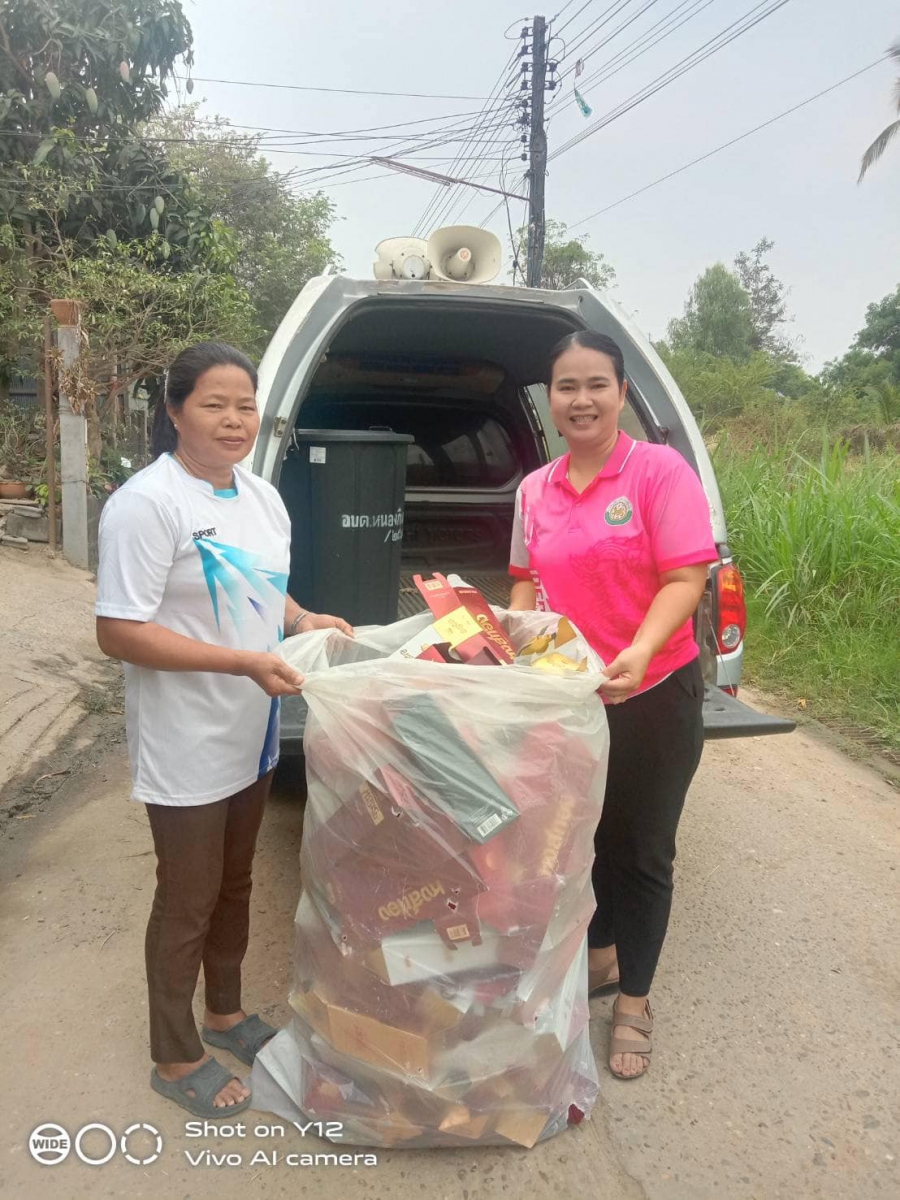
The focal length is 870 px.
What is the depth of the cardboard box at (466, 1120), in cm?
171.1
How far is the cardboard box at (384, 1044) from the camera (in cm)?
168.4
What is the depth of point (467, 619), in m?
1.852
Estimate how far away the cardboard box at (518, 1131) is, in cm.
175.1
